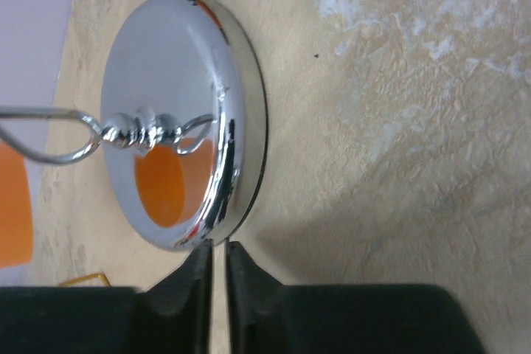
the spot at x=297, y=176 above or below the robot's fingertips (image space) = above
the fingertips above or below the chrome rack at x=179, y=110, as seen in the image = below
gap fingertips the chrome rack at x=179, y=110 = 64 mm
